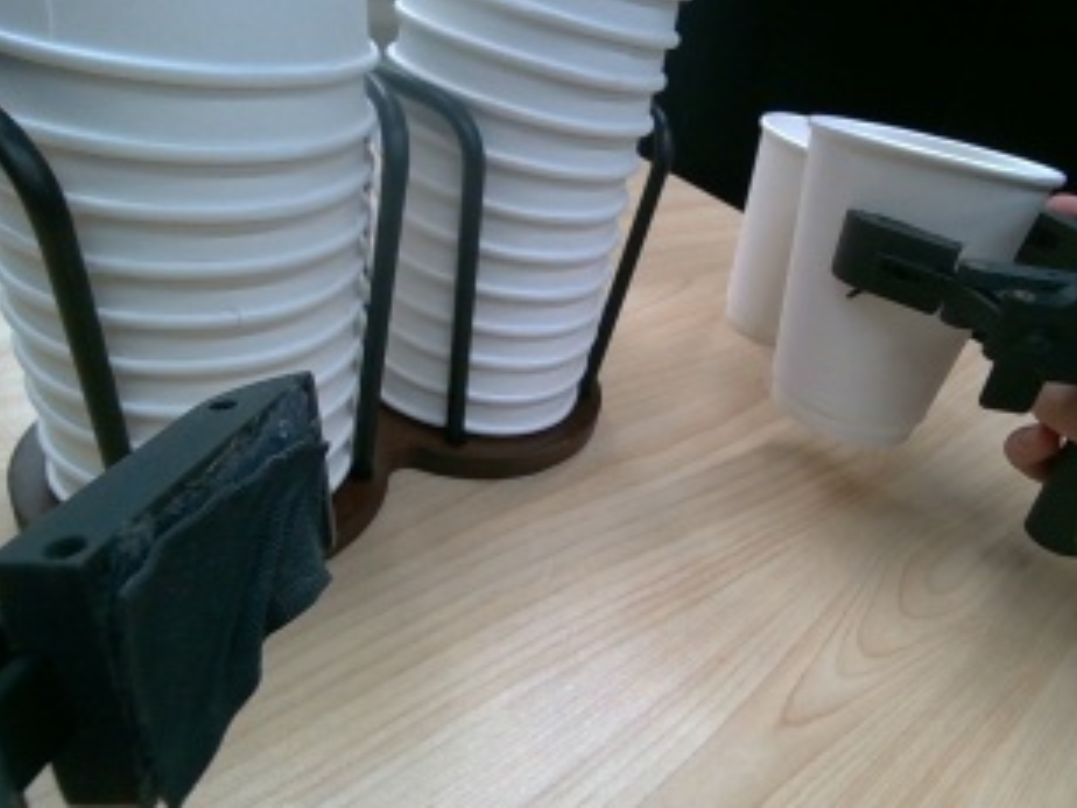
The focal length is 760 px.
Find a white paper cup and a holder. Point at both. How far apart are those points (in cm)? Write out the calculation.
White paper cup: at (767, 225), depth ≈ 39.4 cm
Holder: at (396, 442), depth ≈ 26.5 cm
Difference in the image plane ≈ 18.5 cm
Depth difference = 39.4 - 26.5 = 12.9 cm
Straight-line distance = sqrt(difference in the image plane^2 + depth difference^2) = sqrt(18.5^2 + 12.9^2) = 22.6 cm
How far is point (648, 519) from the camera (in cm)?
28.1
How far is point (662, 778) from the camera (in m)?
0.198
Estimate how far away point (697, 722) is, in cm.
21.4
